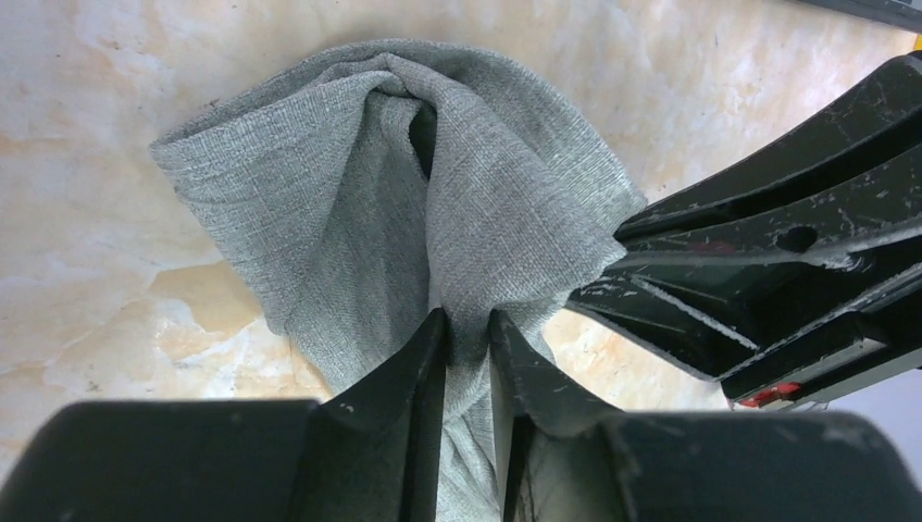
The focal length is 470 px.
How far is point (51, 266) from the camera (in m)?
0.122
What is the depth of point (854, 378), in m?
0.139
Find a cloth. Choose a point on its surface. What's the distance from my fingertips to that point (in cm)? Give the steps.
Where the fingertips would meet: at (468, 322), depth ≈ 14.9 cm
Cloth: at (401, 185), depth ≈ 15.9 cm
Forward = object depth - fingertip depth = 15.9 - 14.9 = 1.0 cm
Right of the fingertips ≈ -2.3 cm
Down from the fingertips ≈ -4.5 cm
Straight-line distance = sqrt(forward^2 + right^2 + down^2) = sqrt(1.0^2 + (-2.3)^2 + (-4.5)^2) = 5.2 cm
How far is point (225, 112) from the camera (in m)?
0.126
